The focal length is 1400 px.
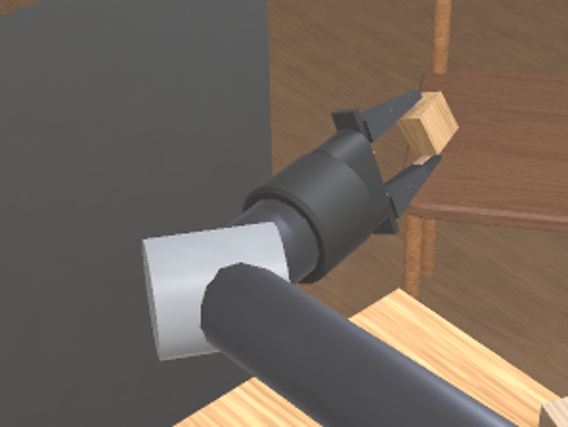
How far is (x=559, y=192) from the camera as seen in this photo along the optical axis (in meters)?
2.16

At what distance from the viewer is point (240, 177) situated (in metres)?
1.39

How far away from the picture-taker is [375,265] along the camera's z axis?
275.5cm

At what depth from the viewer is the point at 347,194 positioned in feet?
3.06

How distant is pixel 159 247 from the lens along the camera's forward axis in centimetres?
86.8

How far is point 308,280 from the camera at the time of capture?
942 mm

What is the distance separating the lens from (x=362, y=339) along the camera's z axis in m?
0.77

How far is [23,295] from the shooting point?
1268 millimetres

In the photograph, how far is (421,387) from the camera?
719mm
